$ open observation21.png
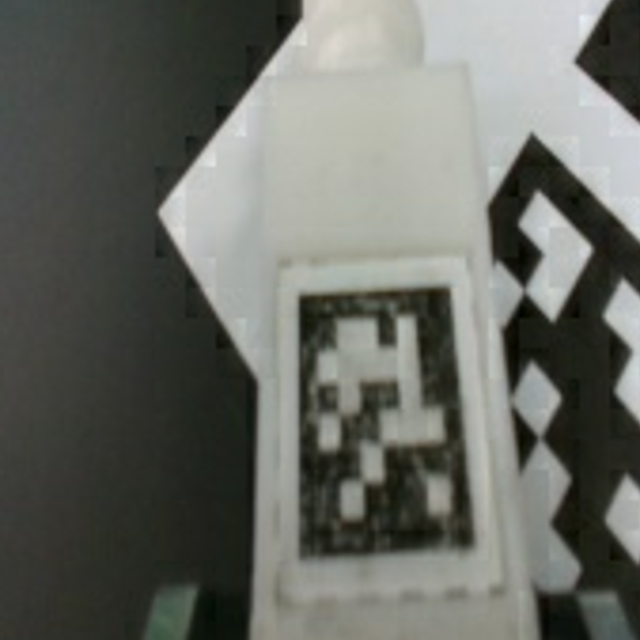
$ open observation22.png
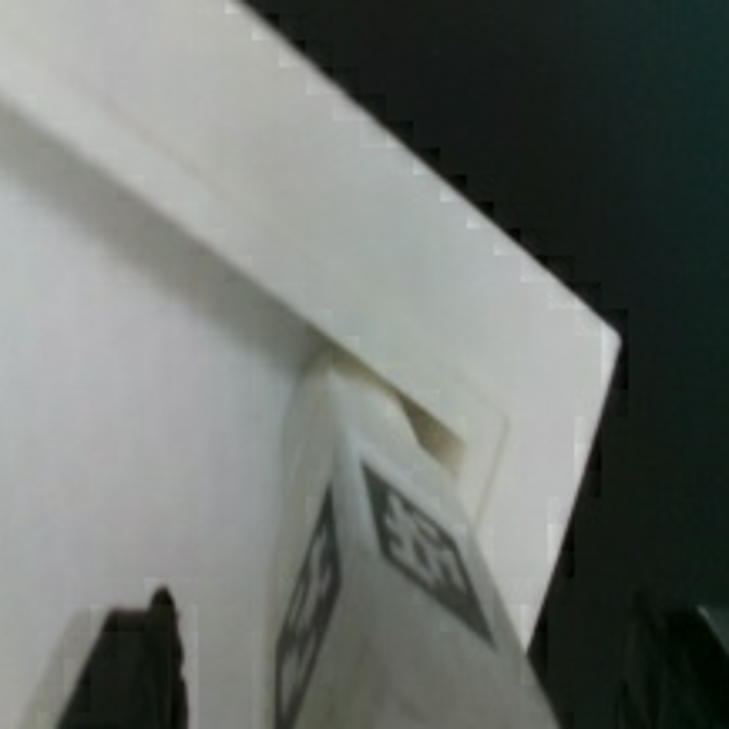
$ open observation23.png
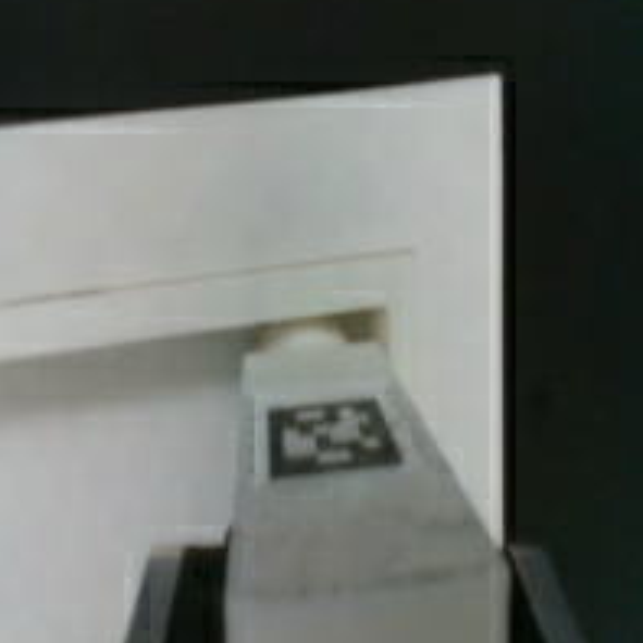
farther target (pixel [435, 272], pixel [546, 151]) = pixel [546, 151]
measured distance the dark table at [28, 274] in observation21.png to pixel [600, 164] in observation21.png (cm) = 11.7
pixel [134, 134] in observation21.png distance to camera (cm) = 13.7
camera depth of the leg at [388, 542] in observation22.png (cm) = 8.0
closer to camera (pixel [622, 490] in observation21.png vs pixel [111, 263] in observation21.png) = pixel [622, 490] in observation21.png
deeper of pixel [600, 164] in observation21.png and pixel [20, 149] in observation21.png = pixel [20, 149] in observation21.png
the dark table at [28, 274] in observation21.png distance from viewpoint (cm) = 12.9
